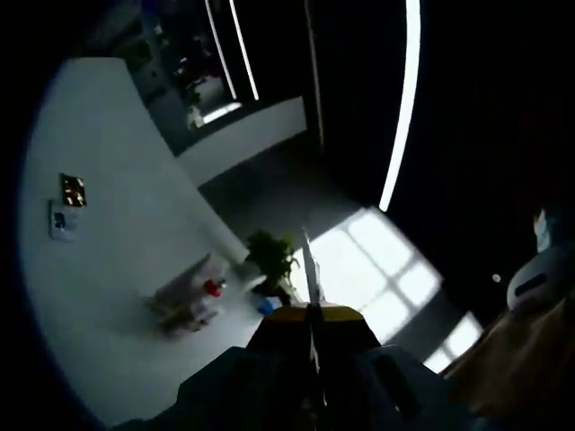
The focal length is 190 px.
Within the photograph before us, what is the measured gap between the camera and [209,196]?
3123mm

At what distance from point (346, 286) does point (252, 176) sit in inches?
95.68

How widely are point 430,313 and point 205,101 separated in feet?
22.179

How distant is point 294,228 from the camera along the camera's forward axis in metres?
2.826

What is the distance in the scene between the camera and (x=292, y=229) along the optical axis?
9.244 ft

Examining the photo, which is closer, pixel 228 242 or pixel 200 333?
pixel 200 333

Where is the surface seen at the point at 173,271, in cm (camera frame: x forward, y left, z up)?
(39.5, 34.3, -13.1)

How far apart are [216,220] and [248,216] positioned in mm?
1714

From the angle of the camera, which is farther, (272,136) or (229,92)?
(229,92)

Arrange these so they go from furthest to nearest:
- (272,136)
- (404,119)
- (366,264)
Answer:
1. (272,136)
2. (366,264)
3. (404,119)

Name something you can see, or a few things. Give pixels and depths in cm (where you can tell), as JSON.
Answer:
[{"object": "small green plant", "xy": [272, 255], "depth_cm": 110.2}, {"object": "white wall", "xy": [117, 269]}]

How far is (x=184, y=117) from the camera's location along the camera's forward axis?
3.129ft

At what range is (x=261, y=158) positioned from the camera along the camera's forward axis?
137.82 inches

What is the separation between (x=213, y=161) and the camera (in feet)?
8.452

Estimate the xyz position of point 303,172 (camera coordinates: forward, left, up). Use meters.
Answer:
(3.312, 0.051, 0.858)

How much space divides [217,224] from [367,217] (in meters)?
2.169

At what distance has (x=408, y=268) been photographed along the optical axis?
2279mm

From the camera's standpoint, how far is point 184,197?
2.564 ft
